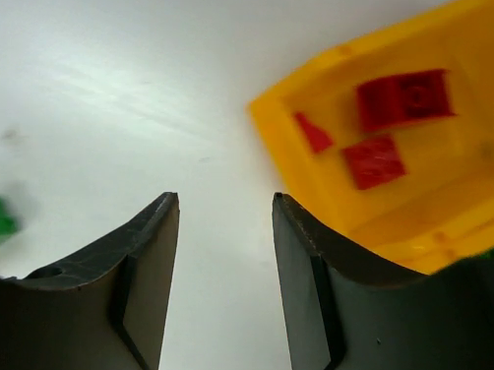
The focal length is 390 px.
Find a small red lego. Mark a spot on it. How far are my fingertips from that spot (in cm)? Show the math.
Where the fingertips would meet: pixel (224, 201), depth ≈ 14.9 cm
Small red lego: pixel (372, 158), depth ≈ 25.4 cm
Forward = object depth - fingertip depth = 25.4 - 14.9 = 10.5 cm
Right of the fingertips ≈ 9.8 cm
Down from the fingertips ≈ -1.3 cm
Distance = √(forward² + right² + down²) = √(10.5² + 9.8² + (-1.3)²) = 14.4 cm
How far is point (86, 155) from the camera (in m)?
0.273
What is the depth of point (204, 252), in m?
0.268
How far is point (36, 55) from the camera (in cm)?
28.1
